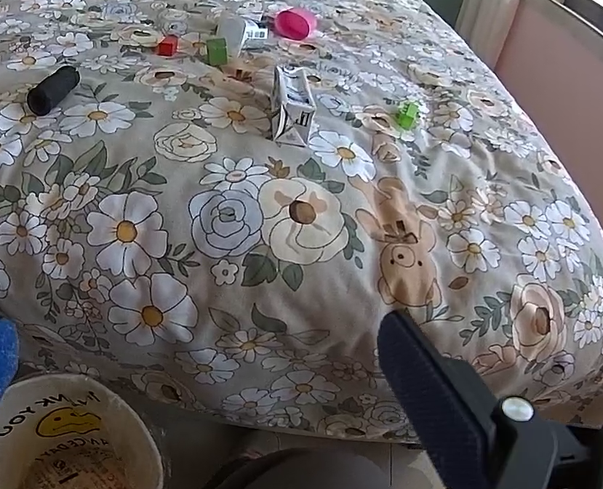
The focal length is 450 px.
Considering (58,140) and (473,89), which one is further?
(473,89)

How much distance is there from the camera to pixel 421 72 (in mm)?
749

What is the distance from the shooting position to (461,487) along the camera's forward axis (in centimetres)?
7.7

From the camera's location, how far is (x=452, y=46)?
968 millimetres

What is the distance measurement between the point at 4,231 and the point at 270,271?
9.87 inches

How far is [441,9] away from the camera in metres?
2.202

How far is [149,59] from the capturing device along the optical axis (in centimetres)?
57.1

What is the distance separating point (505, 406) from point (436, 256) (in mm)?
373

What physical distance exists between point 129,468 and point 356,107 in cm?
62.9

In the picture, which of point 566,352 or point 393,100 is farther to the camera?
point 393,100

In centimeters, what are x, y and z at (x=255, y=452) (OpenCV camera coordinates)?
(-6.3, 36.8, 72.9)

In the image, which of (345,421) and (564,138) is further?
(564,138)

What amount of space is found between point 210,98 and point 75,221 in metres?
0.237

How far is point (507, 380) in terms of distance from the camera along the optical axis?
1.415 feet

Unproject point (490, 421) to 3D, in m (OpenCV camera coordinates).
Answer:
(0.039, 0.035, 0.079)

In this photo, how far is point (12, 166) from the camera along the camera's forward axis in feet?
1.196

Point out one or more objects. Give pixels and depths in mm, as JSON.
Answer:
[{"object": "crushed white carton", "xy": [292, 102], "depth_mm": 445}, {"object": "black cylinder", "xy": [51, 89], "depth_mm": 417}, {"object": "white bottle", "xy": [240, 31], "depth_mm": 622}, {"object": "pink cup", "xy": [292, 21], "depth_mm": 739}]

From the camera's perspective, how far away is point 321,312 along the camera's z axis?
38.7 cm
